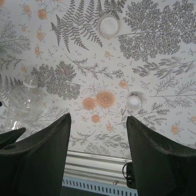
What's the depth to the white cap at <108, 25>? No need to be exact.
About 30 cm.

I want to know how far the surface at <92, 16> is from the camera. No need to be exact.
That's 30 cm.

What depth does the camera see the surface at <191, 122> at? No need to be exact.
The surface at <191, 122> sits about 31 cm away.

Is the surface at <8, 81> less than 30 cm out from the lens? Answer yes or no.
no

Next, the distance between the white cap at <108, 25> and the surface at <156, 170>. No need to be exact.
28 cm

